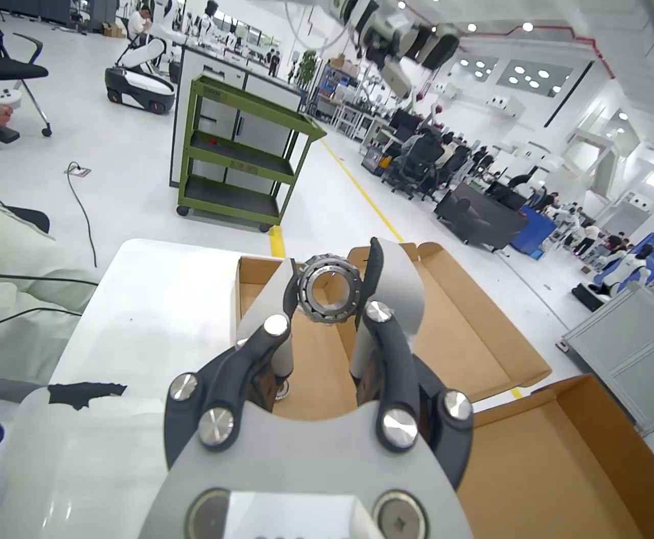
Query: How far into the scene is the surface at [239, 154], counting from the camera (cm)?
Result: 142.2
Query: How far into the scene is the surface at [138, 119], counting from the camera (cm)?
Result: 232.5
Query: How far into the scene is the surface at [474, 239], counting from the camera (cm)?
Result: 302.6
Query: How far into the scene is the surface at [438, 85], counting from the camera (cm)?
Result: 581.7
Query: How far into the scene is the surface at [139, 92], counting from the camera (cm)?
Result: 239.2
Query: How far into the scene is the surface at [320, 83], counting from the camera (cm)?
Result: 499.4
